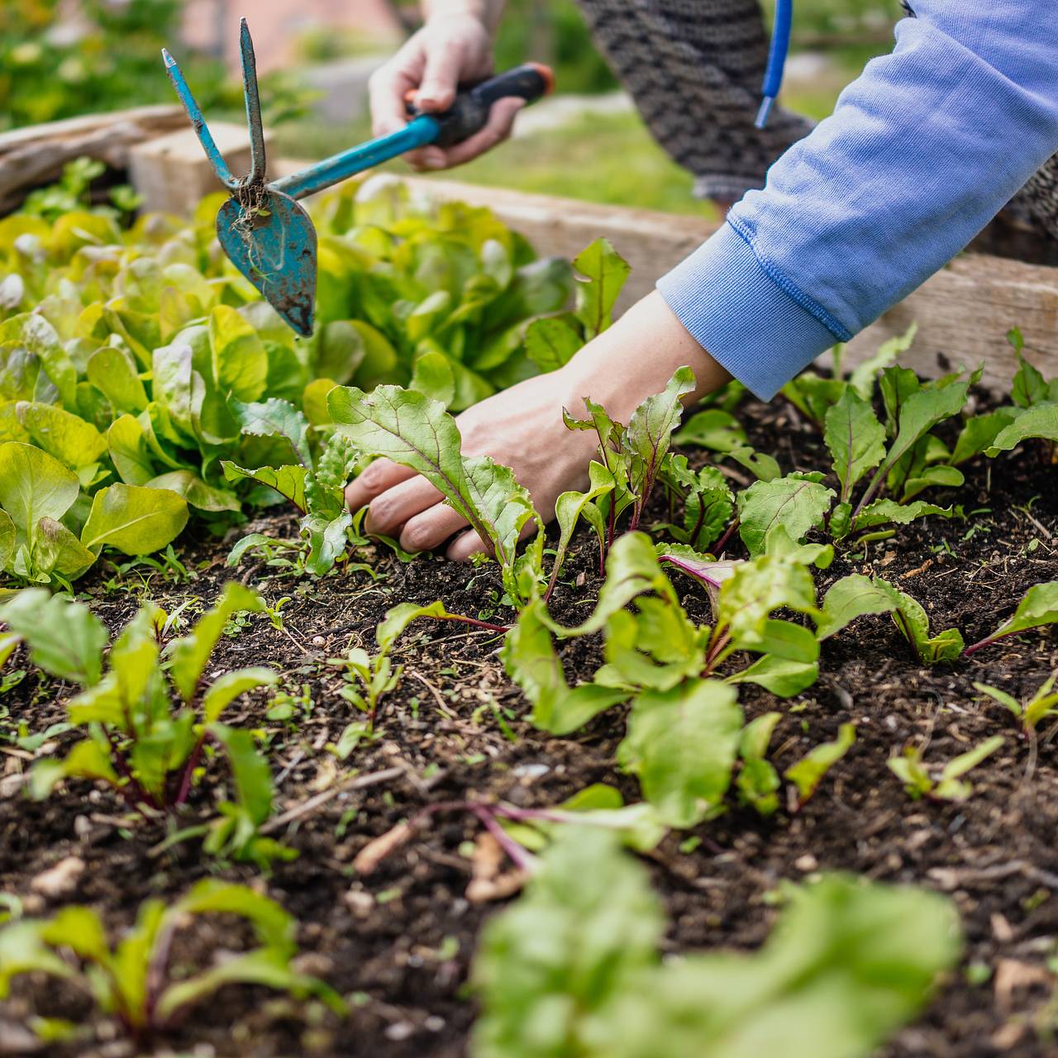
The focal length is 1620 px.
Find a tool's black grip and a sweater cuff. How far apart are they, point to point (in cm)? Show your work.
Tool's black grip: at (486, 97), depth ≈ 118.7 cm
Sweater cuff: at (746, 313), depth ≈ 91.1 cm
Difference across the image ≈ 24.9 cm
Depth difference = 118.7 − 91.1 = 27.6 cm
Straight-line distance = √(difference across the image² + depth difference²) = √(24.9² + 27.6²) = 37.2 cm
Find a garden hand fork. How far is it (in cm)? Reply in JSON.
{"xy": [276, 207], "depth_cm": 100.6}
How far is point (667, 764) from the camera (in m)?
0.75
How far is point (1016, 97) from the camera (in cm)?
85.1
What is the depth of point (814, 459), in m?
1.05
